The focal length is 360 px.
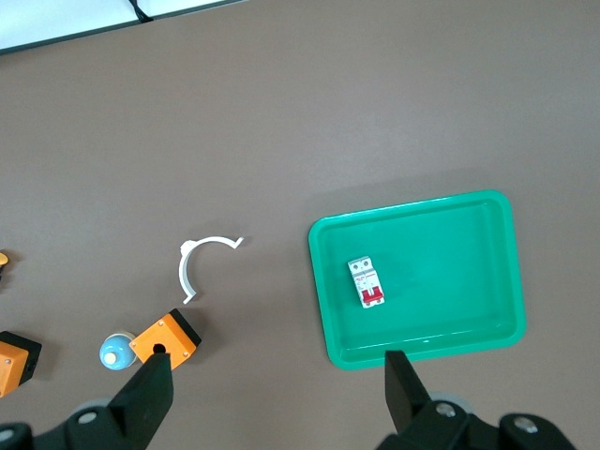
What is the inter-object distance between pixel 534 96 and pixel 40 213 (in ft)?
2.872

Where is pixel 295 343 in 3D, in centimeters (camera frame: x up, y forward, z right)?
(-20.8, 64.4, -1.1)

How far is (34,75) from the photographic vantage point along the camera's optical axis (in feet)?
2.048

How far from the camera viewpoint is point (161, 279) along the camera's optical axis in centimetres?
64.4

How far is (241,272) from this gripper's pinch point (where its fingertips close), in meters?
0.483

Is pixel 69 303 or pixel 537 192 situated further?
pixel 69 303

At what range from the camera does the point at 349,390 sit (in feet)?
2.121

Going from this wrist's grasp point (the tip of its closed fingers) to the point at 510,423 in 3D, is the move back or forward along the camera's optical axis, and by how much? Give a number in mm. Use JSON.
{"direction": "back", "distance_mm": 67}

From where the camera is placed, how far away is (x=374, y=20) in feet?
1.950

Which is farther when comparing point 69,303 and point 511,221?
point 69,303

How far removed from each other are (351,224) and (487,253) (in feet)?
0.783

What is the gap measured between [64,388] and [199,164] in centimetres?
48.9

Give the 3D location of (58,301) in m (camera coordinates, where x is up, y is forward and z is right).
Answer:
(-0.137, 0.655, -0.444)

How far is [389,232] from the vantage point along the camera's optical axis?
62.0 cm

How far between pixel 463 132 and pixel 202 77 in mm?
450

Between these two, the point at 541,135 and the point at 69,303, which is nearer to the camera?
the point at 541,135

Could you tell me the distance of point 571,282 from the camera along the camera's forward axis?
0.616 metres

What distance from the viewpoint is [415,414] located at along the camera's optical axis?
0.110 metres

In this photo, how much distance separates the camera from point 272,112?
0.613 metres

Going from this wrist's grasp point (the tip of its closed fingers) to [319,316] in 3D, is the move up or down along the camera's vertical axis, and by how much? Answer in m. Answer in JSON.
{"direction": "down", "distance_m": 0.098}

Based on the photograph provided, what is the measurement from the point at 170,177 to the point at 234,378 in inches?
14.80

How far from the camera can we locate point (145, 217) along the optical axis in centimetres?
63.6

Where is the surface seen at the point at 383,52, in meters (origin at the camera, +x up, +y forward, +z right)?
(0.289, 0.598, 0.135)

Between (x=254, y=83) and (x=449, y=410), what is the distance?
599 mm

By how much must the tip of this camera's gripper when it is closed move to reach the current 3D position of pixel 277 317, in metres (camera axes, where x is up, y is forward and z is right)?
(-0.101, 0.477, -0.032)
